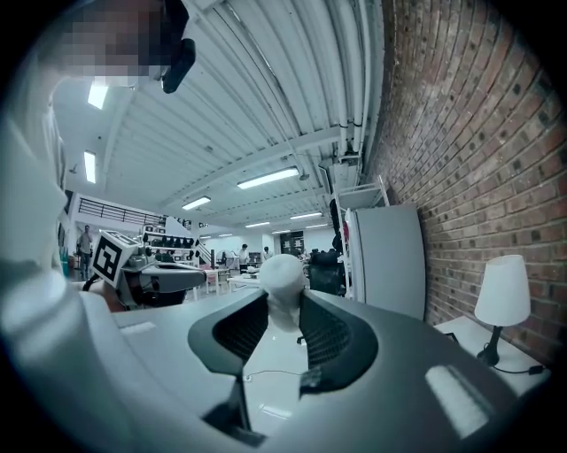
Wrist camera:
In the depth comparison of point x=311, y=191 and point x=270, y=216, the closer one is point x=311, y=191.
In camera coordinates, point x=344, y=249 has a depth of 142 cm.
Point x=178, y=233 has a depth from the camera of 403 cm.
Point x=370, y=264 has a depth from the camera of 86 cm.
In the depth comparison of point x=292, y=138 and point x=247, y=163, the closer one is point x=292, y=138.
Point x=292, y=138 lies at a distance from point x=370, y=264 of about 201 cm.
